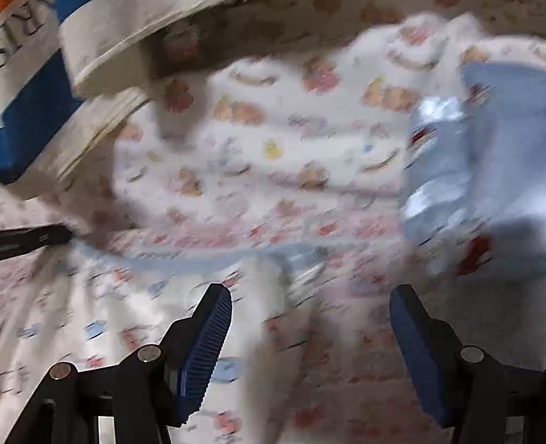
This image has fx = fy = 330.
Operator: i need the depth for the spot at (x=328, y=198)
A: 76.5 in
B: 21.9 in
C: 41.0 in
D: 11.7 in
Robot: D
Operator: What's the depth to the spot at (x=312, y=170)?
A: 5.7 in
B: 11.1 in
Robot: B
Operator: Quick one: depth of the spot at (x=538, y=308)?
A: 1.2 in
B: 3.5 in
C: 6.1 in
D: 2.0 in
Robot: B
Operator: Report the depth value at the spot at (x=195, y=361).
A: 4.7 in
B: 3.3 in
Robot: B
